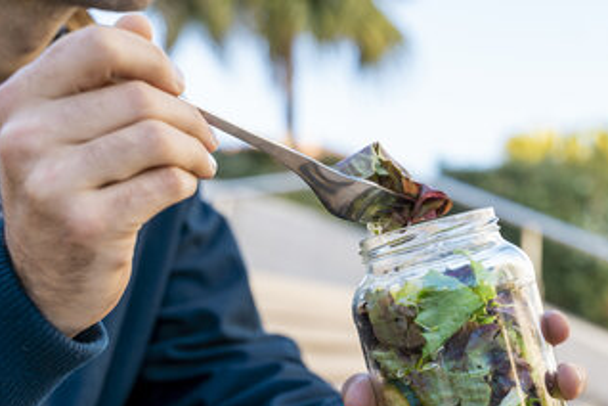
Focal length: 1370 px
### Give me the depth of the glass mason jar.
24.2 in

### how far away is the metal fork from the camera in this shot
23.8 in

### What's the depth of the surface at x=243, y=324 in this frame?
32.4 in

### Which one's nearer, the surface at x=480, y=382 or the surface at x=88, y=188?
the surface at x=88, y=188

